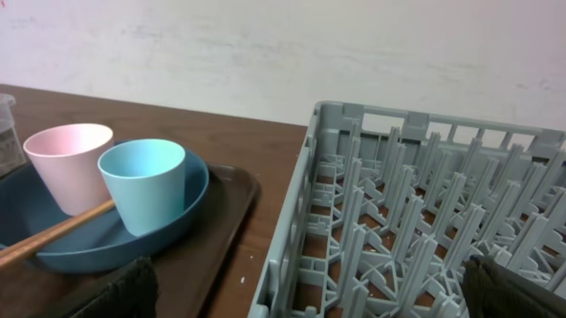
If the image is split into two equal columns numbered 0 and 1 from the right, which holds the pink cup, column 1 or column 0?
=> column 1
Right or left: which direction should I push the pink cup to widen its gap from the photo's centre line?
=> left
